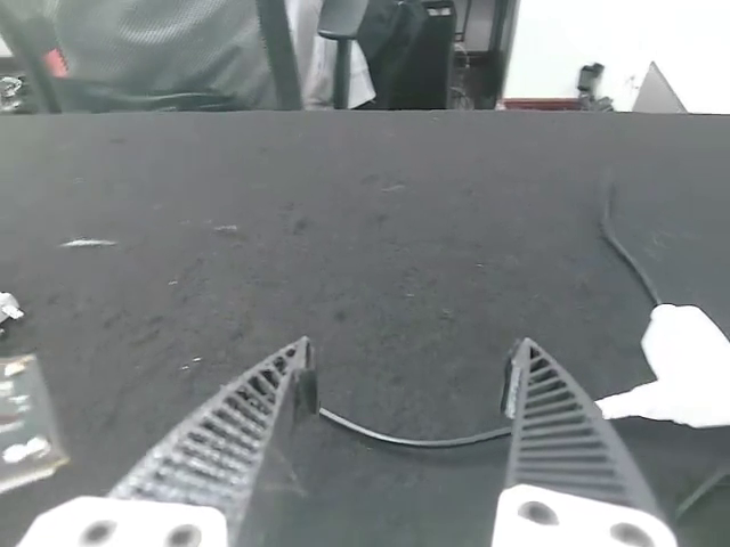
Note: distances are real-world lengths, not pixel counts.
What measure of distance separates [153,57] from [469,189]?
546mm

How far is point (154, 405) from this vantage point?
250mm

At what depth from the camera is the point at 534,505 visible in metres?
0.079

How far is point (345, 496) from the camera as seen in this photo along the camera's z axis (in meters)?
0.215

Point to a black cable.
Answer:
(412, 442)

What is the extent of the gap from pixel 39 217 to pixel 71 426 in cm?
17.5

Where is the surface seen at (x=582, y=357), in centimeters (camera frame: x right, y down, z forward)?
(10.6, 4.3, 24.6)

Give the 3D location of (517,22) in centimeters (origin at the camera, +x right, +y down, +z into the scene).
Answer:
(49.0, -75.5, 160.3)

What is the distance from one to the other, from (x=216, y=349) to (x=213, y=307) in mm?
29

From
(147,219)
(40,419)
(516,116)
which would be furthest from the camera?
(516,116)

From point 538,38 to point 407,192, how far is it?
5.026ft

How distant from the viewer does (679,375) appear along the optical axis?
0.225 metres

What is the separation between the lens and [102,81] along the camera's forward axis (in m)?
0.716

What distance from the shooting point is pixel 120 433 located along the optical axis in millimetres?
242

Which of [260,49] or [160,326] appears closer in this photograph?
[160,326]

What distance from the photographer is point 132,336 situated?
0.279 meters

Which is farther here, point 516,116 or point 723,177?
point 516,116

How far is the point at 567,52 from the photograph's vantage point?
5.274 feet
